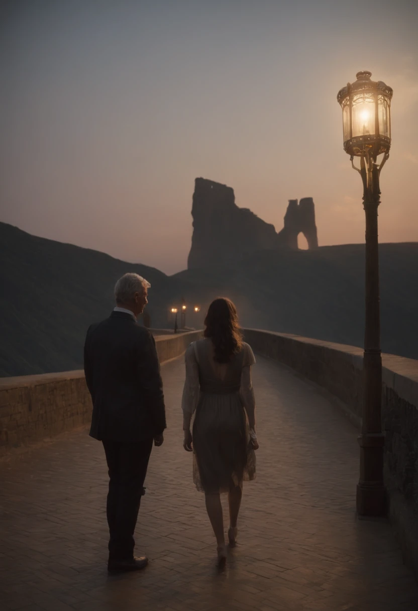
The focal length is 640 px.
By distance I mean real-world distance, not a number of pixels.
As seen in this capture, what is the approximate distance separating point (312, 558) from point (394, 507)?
940 millimetres

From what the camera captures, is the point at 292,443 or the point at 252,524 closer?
the point at 252,524

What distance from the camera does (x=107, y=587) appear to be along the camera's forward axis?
143 inches

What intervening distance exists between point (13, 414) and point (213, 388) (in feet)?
12.4

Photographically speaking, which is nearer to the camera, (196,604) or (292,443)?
(196,604)

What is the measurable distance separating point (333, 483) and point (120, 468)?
2.82m

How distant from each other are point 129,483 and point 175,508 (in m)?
1.38

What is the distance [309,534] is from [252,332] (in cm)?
3018

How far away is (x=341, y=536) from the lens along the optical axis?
14.9ft

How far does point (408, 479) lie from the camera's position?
4.31 metres

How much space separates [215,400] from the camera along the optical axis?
4215mm

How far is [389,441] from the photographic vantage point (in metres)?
5.32

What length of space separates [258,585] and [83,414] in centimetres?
601

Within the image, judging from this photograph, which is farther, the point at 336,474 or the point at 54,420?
the point at 54,420

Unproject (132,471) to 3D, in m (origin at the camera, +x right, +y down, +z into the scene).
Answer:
(-0.48, 1.04, 4.03)

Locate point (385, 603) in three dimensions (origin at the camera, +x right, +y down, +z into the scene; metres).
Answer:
(0.94, 1.59, 3.42)

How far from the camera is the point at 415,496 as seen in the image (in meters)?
3.94

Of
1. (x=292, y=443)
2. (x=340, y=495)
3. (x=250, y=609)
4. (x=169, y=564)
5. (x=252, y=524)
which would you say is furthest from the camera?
(x=292, y=443)

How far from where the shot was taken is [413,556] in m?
3.80

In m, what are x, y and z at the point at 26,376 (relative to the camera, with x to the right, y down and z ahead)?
(-2.42, 0.94, 8.52)

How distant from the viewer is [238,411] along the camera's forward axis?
166 inches

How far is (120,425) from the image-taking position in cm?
394

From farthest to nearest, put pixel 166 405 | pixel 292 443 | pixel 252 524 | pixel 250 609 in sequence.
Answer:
pixel 166 405 → pixel 292 443 → pixel 252 524 → pixel 250 609
